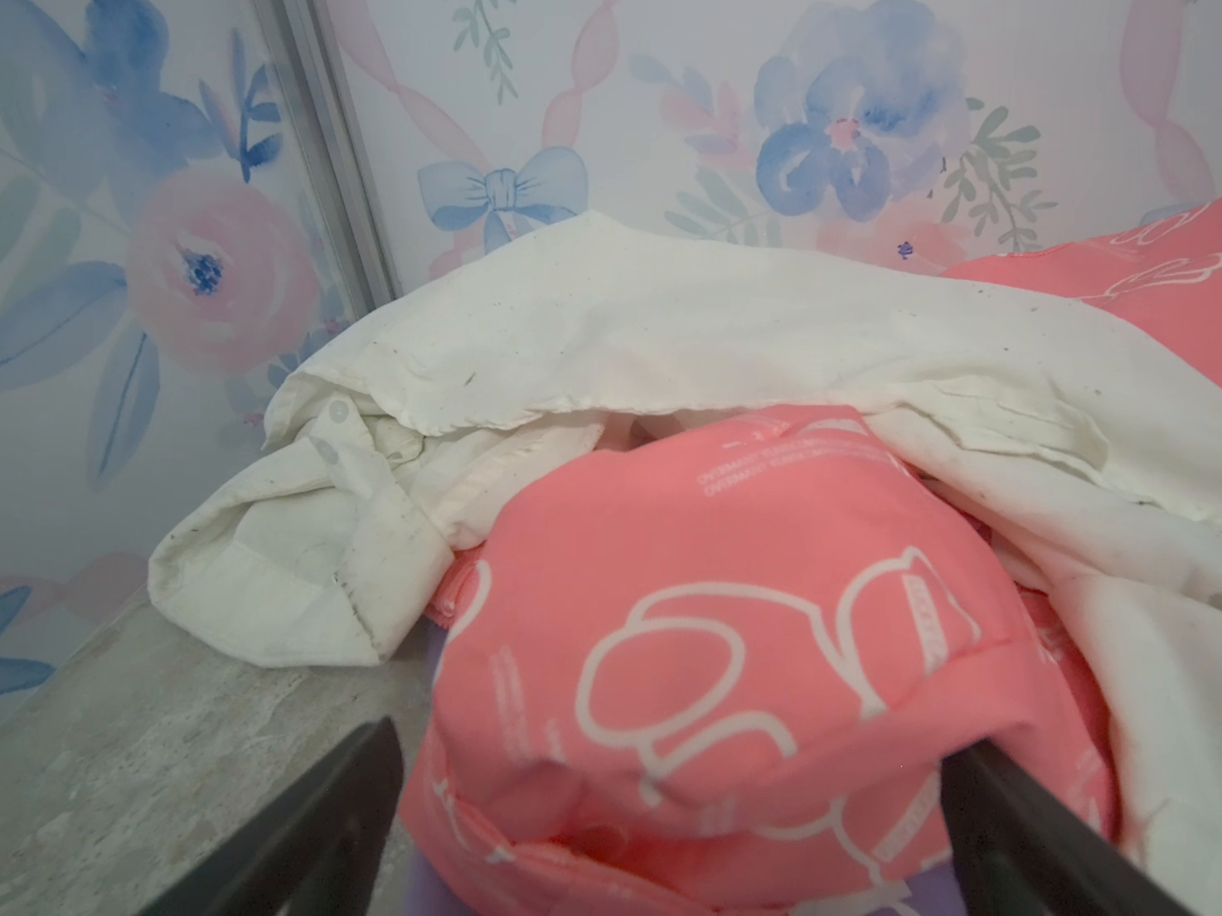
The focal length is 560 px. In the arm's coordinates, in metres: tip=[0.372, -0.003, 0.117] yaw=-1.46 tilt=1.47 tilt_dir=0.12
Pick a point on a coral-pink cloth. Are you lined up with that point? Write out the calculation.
Coral-pink cloth: pixel (709, 610)
Where the gripper would land if lowered straight down: (661, 752)
Offset right in the image ≈ 0.008 m
Offset up in the image ≈ 0.007 m
Image right, in the arm's axes = (cos(yaw), sin(yaw)) = (cos(-1.46), sin(-1.46)) = (0.111, -0.994)
Image up, in the arm's axes = (-sin(yaw), cos(yaw)) = (0.994, 0.111)
Move = offset right * image right + offset up * image up = 0.008 * (0.111, -0.994) + 0.007 * (0.994, 0.111) = (0.008, -0.007) m
New position = tip + move = (0.372, -0.003) + (0.008, -0.007) = (0.380, -0.010) m
Length of the move = sqrt(0.008^2 + (-0.007)^2) = 0.011 m
Lined up (within 0.02 m)? 0.011 < 0.02, so yes
